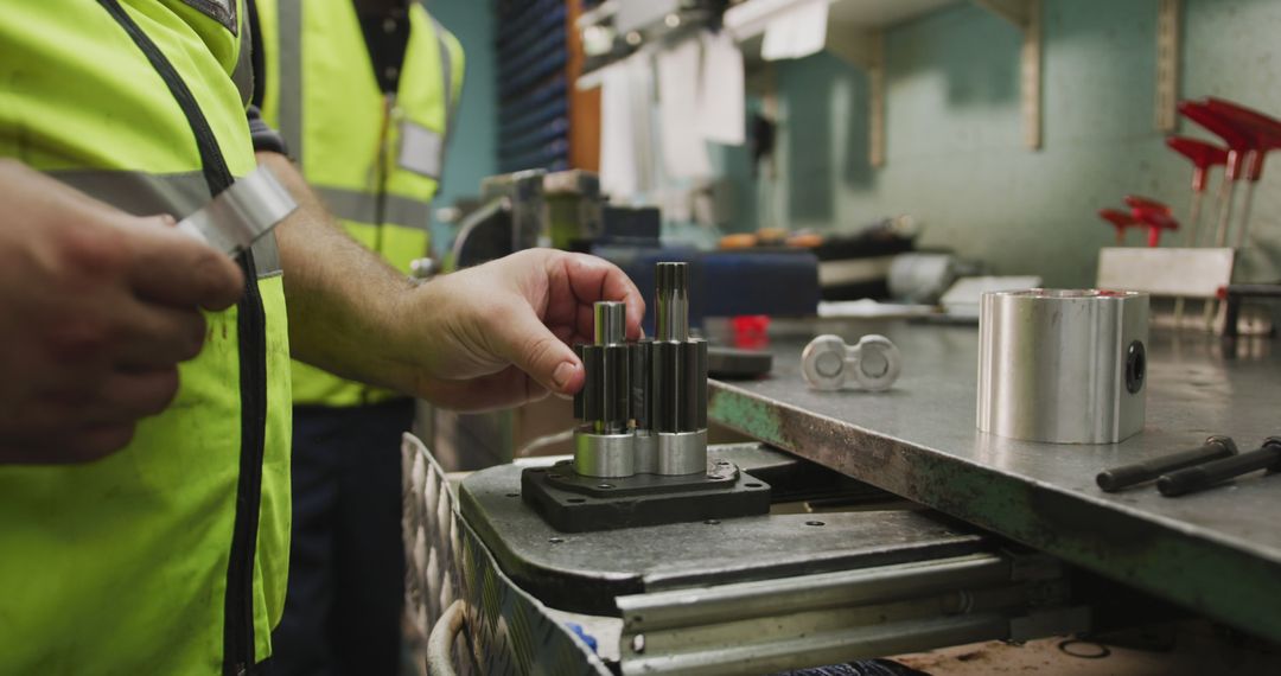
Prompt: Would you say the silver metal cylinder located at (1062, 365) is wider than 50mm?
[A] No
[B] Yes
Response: [B] Yes

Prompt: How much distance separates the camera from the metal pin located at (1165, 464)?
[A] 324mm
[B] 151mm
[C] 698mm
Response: [C] 698mm

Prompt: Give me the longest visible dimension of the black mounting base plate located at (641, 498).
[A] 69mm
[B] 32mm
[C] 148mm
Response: [C] 148mm

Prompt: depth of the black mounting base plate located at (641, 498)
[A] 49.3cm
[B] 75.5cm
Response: [B] 75.5cm

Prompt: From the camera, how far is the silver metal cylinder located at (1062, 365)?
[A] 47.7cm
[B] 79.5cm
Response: [B] 79.5cm

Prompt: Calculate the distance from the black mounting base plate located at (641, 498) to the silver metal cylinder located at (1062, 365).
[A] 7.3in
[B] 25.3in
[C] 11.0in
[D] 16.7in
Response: [C] 11.0in

